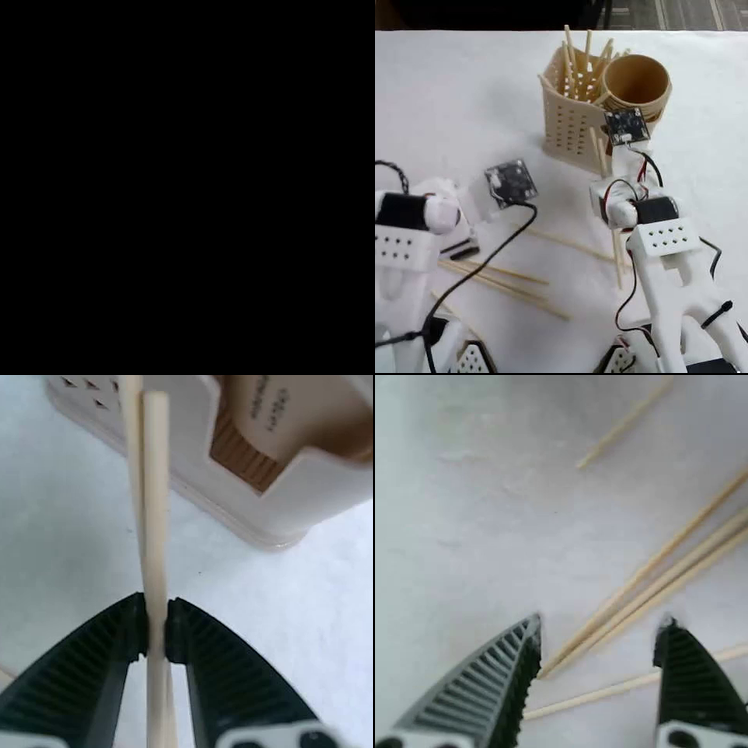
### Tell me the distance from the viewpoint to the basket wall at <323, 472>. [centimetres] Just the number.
10.1

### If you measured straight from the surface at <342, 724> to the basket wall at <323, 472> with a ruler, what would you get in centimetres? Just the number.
13.4

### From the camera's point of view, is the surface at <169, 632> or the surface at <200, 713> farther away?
surface at <169, 632>

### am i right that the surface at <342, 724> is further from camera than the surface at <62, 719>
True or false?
true

